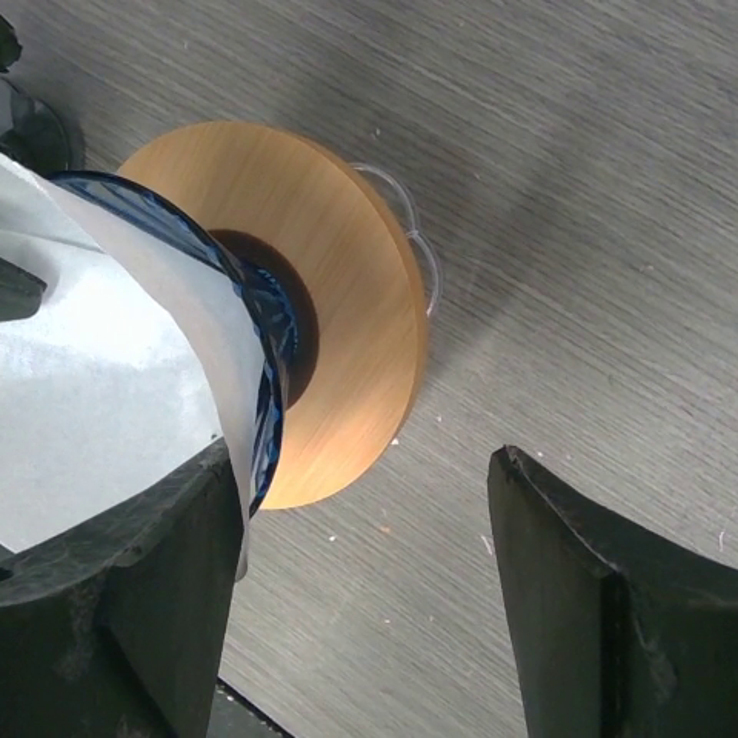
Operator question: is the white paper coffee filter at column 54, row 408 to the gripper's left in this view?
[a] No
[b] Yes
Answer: [b]
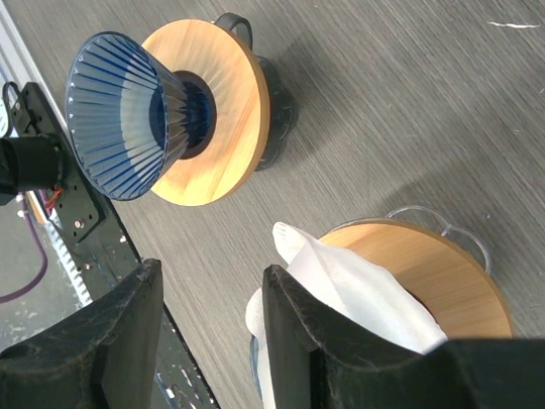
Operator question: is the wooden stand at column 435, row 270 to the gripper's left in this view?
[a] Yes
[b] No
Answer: [b]
